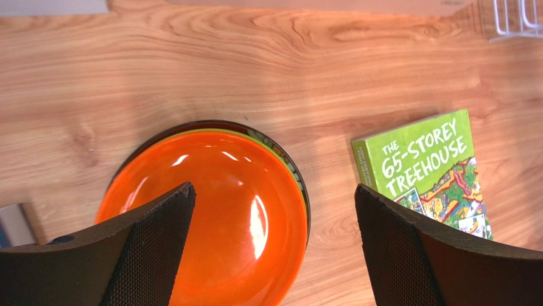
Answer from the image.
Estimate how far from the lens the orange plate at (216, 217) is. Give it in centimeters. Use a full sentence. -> The distance from the camera to the orange plate at (216, 217) comes out to 22.1 cm.
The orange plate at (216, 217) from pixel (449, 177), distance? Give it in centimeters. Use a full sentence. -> The orange plate at (216, 217) and pixel (449, 177) are 23.8 cm apart.
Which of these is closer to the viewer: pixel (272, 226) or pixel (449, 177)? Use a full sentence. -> Weighing pixel (272, 226) against pixel (449, 177) for camera distance, the nearer is pixel (272, 226).
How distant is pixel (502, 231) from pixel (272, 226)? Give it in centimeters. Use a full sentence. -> The actual distance between pixel (272, 226) and pixel (502, 231) is close to 31.4 cm.
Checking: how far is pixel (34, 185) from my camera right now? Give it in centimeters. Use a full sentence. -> The image puts pixel (34, 185) at a depth of 19.0 cm.
